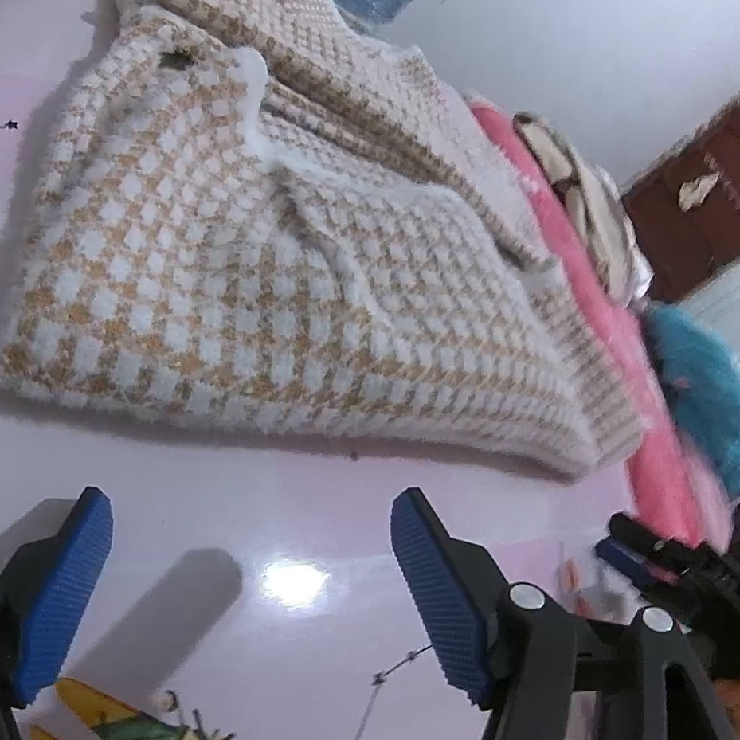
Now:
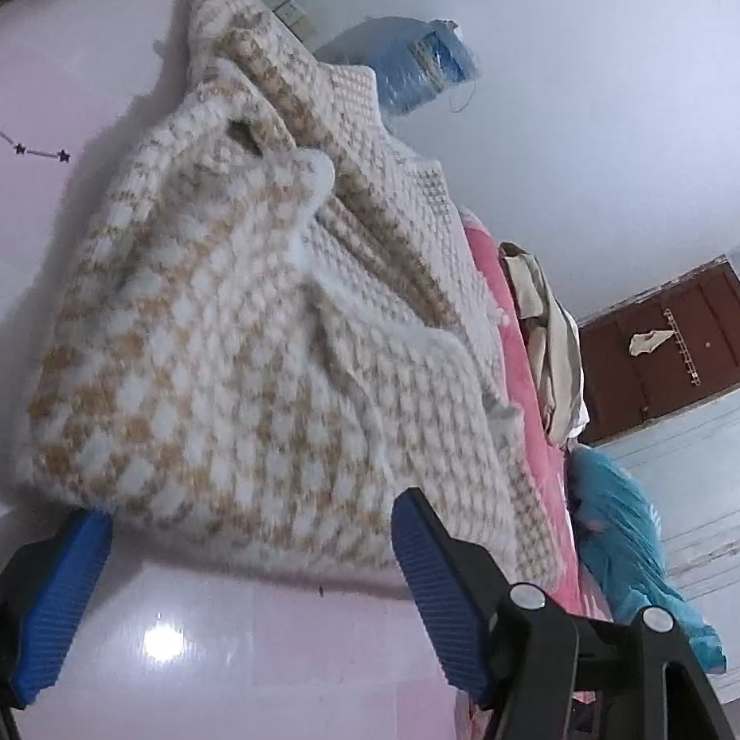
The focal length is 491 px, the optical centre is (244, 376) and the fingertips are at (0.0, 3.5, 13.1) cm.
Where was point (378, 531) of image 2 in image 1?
[376, 371]
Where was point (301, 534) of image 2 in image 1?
[283, 382]
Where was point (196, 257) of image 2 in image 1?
[122, 167]
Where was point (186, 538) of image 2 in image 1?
[163, 407]
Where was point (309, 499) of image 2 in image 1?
[284, 346]
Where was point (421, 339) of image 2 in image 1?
[407, 195]
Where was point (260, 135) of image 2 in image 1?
[198, 57]
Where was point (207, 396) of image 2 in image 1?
[160, 278]
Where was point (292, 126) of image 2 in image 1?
[232, 42]
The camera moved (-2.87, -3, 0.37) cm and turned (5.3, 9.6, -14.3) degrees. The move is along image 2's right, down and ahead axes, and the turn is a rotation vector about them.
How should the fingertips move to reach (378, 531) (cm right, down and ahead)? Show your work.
In image 1: (376, 371)
Lens distortion: too large to triangulate
Estimated depth ≈ 15.5 cm
Right of the camera ≈ 4.5 cm
Down from the camera ≈ 5.2 cm
Offset = (right, down, depth) − fingertips = (4.5, 5.2, 15.5) − (0.0, 3.5, 13.1) = (4.5, 1.7, 2.4) cm
Between the fingers? no
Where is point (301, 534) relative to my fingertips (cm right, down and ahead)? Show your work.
In image 1: (283, 382)
Lens distortion: small
Without the rotation = (283, 382) rotated by (-5.3, -9.6, 14.3) degrees = (193, 427)
Shift in x = 193 − 301 = -108 px
Pixels from centre = 193 − 244 = -51 px
Depth = (focal length × move right − pixels from centre × move ahead) / shift = (491 × (-2.87) − (-51) × 0.37) / (-108) = (-1409.17 − (-18.87)) / (-108) = -1390.3 / (-108) = 12.9 cm
Right of the camera ≈ 1.6 cm
Down from the camera ≈ 4.3 cm
Offset = (right, down, depth) − fingertips = (1.6, 4.3, 12.9) − (0.0, 3.5, 13.1) = (1.6, 0.8, -0.2) cm
Between the fingers? yes
